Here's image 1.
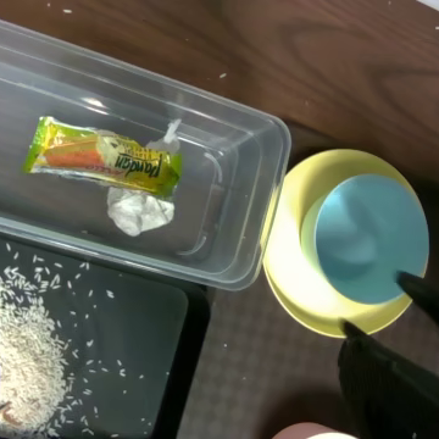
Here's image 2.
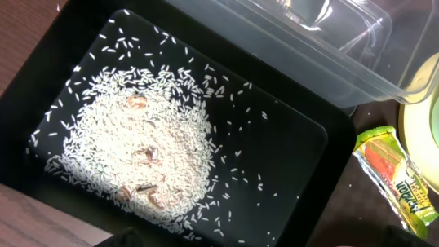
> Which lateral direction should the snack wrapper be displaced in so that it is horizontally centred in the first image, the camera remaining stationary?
right
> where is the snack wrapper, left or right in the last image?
right
